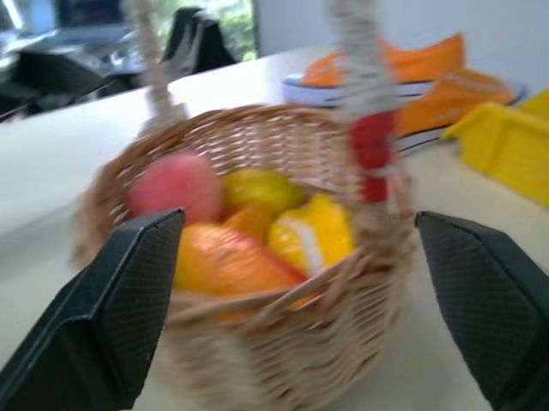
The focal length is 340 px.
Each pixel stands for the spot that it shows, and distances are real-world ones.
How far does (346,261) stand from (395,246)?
21mm

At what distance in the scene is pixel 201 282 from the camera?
0.18m

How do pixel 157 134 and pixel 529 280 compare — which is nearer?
pixel 529 280

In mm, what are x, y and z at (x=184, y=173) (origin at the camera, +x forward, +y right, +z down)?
(231, -59, -22)

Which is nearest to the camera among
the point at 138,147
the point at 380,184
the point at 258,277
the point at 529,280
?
the point at 529,280

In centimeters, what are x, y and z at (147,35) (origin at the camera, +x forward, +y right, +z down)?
(21.0, -7.7, -10.6)

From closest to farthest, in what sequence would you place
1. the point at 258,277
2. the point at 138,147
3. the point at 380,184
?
1. the point at 380,184
2. the point at 258,277
3. the point at 138,147

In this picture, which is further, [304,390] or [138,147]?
[138,147]

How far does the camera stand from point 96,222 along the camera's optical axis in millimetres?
180

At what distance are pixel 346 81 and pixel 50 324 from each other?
0.10m

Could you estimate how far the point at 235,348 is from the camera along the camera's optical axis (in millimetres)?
126

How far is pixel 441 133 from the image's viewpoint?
0.41 m

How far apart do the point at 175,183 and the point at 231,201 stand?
0.05 meters

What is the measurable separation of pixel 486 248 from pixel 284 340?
8.0 cm

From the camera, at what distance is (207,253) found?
0.18 metres

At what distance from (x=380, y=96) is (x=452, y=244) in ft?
0.17

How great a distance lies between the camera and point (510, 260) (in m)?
0.07

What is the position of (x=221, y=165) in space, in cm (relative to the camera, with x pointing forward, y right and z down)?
(28.5, -4.1, -3.3)

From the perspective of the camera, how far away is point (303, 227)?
222 mm

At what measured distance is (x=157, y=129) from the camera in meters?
0.24

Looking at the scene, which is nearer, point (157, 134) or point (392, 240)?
point (392, 240)

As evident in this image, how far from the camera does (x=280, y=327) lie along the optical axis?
121mm

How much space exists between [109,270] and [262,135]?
22.8 cm
